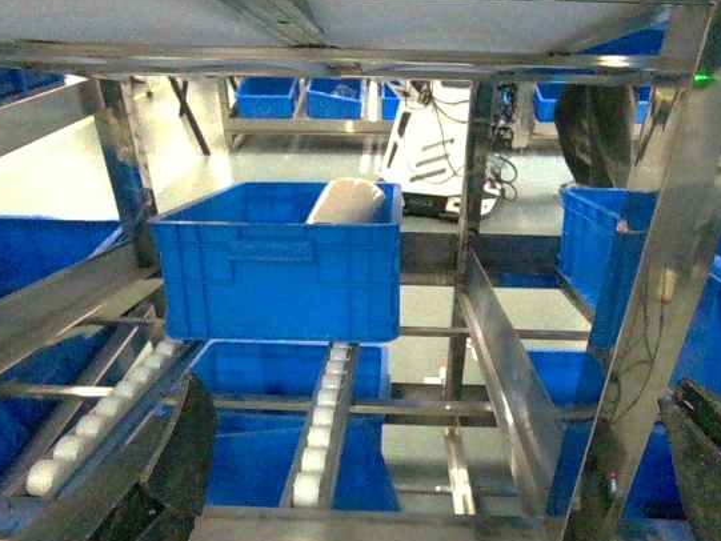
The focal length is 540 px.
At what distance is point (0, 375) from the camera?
2.351 ft

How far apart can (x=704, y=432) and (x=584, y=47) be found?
15.86 inches

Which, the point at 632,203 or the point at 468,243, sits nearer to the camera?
the point at 632,203

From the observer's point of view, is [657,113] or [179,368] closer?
[657,113]

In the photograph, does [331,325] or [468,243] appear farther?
[468,243]

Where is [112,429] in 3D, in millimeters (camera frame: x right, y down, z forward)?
(-257, 166, 571)

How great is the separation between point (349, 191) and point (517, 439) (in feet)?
1.81

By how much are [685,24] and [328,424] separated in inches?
18.36

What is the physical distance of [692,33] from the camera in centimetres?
22.1

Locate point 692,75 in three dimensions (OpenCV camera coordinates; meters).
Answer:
(0.142, -0.084, 0.224)

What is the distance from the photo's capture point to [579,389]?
0.34 meters

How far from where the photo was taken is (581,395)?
0.33 meters

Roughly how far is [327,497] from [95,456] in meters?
0.24

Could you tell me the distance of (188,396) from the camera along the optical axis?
94 mm

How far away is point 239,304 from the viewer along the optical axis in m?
0.71

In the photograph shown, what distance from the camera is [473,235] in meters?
1.05

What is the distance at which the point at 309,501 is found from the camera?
461 millimetres

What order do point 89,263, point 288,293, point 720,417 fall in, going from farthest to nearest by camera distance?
point 89,263 > point 288,293 > point 720,417

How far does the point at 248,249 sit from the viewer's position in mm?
684

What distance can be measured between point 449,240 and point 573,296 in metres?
0.26

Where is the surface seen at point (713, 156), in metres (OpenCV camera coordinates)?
(0.161, -0.052, 0.236)

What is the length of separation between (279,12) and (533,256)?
2.809ft

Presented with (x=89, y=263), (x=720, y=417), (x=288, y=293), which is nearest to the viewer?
(x=720, y=417)
